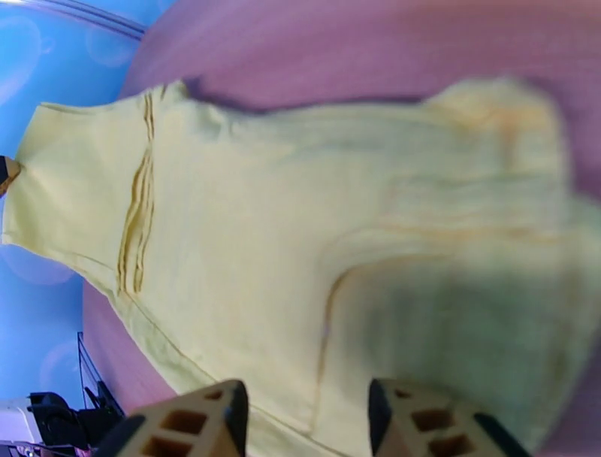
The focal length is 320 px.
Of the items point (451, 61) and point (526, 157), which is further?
point (451, 61)

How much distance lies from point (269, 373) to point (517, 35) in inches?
8.75

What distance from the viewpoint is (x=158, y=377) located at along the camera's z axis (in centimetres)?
25.5

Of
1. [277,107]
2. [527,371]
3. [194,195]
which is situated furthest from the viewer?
[194,195]

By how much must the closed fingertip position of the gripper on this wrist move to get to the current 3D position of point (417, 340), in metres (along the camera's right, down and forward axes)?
(0.041, -0.007, 0.028)

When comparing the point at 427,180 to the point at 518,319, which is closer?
the point at 518,319

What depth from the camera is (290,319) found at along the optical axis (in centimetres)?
16.0

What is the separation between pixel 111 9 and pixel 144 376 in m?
0.76

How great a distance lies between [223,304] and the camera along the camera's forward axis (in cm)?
19.5

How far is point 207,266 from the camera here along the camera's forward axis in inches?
8.23

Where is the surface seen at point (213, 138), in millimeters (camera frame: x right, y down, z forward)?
(-71, -72, 219)

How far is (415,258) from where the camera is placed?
123 mm

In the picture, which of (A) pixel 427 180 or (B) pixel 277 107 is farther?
(B) pixel 277 107

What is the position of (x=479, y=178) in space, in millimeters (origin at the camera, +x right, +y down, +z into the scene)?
(67, -23, 110)

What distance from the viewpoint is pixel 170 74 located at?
32.9 cm

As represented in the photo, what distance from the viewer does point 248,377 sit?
0.17m

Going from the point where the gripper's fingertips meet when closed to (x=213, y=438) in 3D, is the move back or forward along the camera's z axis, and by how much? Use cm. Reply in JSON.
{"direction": "back", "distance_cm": 3.3}

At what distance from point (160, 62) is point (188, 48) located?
0.328ft

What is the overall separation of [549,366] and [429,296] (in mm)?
61

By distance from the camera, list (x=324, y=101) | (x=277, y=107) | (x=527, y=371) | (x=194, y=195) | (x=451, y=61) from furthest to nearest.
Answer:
(x=194, y=195) → (x=277, y=107) → (x=324, y=101) → (x=451, y=61) → (x=527, y=371)

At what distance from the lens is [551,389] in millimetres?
79

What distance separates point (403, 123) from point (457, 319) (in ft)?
0.29

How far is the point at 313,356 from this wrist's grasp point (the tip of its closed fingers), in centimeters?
5.9

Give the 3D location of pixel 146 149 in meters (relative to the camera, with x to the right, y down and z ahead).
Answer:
(-0.177, -0.094, 0.299)

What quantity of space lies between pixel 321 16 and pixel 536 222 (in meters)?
0.19

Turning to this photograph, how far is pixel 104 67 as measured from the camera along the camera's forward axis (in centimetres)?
52.7

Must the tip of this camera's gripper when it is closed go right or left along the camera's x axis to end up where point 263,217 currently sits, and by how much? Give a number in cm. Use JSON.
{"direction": "left", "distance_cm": 2.8}
